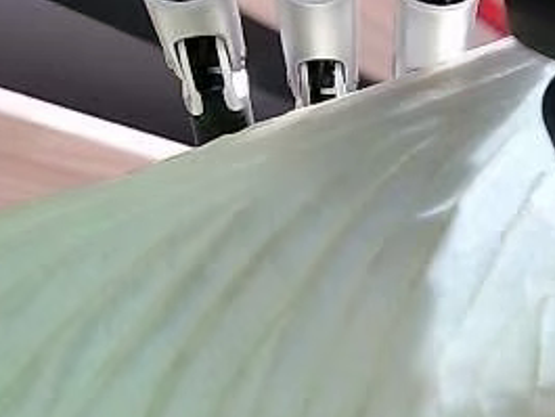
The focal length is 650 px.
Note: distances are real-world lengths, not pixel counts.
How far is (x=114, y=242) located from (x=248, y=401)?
4.0cm

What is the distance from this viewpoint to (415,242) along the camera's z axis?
0.385ft

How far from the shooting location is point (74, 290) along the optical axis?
0.418 feet

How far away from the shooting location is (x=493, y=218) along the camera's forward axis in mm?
116

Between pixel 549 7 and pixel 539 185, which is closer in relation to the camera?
pixel 549 7

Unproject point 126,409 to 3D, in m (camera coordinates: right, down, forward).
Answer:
(-0.026, 0.035, 0.117)

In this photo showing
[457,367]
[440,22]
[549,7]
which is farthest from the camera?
[440,22]

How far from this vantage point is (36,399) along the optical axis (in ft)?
0.400

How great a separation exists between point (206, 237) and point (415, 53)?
6.5cm

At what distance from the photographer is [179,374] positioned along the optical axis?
11.7cm

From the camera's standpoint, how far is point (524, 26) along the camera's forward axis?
6.1cm

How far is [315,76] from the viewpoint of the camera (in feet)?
0.546

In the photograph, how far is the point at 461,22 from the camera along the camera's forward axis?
0.466 ft

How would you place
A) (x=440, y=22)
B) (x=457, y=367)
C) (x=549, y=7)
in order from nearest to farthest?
(x=549, y=7) → (x=457, y=367) → (x=440, y=22)

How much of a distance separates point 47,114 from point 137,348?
140 mm

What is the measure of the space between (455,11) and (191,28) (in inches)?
2.14

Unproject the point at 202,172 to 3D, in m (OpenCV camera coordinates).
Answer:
(-0.014, -0.007, 0.132)

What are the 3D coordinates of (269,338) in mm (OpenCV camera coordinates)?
(-1, 23, 115)

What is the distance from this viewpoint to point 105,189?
14.1 cm

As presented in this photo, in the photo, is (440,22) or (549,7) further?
(440,22)

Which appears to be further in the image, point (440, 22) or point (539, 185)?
point (440, 22)

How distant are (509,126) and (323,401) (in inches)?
2.45

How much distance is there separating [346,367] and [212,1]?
0.075 m
